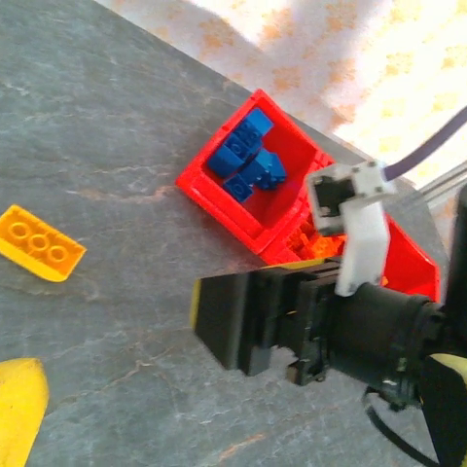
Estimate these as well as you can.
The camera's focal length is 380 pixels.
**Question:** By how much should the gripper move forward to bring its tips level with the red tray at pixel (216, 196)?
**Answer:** 12.2 inches

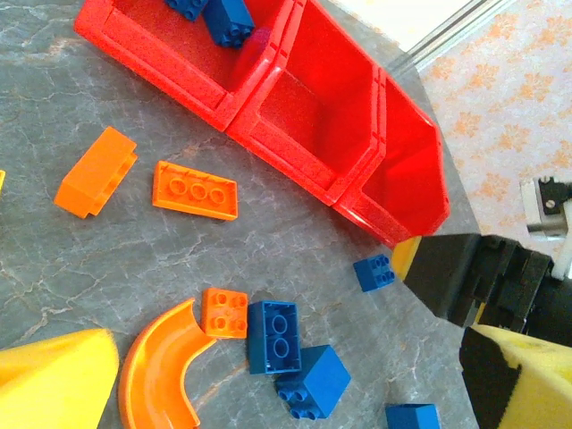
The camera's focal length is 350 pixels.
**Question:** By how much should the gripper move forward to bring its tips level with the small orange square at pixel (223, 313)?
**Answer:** 4.6 inches

